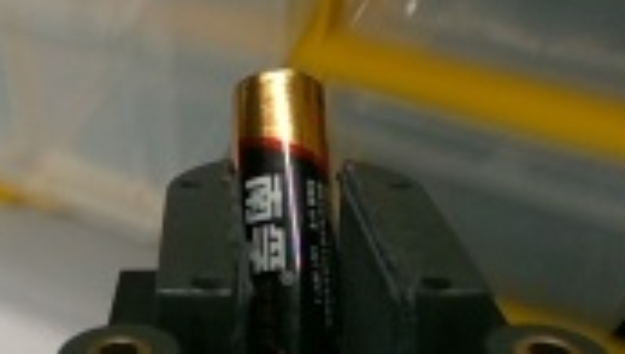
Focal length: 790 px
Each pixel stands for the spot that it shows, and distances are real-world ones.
* **the point at (298, 272) to the point at (518, 48) straight line:** 15.1 centimetres
* **the point at (558, 27) to the point at (467, 55) straight line:** 2.5 centimetres
* **the point at (308, 41) to the point at (428, 265) straight line:** 16.7 centimetres
* **the point at (272, 196) observed depth:** 9.6 centimetres
* **the point at (558, 27) camera depth:** 21.6 centimetres
